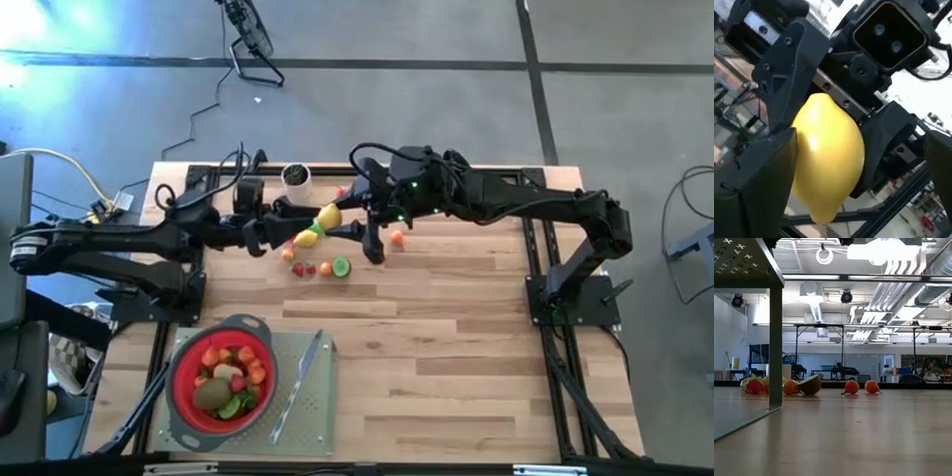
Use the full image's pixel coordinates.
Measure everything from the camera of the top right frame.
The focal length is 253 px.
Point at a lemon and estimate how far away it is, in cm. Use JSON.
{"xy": [828, 155], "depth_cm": 11.4}
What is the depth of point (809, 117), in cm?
12.1
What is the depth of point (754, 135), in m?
2.545
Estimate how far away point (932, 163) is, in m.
0.097
